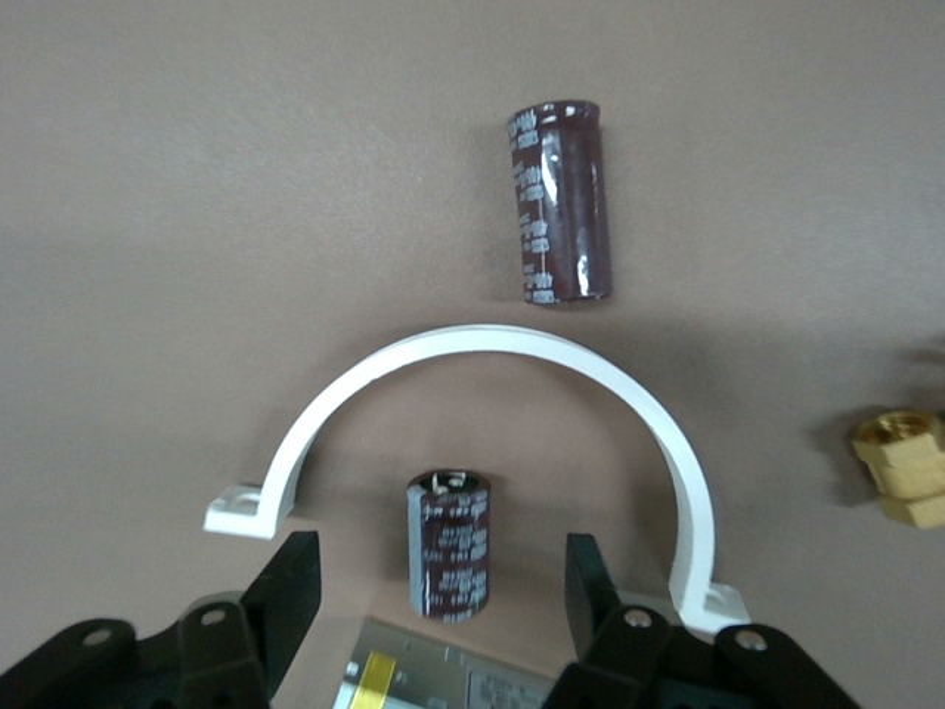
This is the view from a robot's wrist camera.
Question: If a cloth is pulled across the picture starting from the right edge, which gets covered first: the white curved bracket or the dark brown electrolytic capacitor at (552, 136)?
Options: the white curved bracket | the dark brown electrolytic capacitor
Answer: the dark brown electrolytic capacitor

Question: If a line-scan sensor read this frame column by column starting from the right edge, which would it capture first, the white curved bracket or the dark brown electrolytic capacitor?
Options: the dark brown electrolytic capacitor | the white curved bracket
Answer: the dark brown electrolytic capacitor

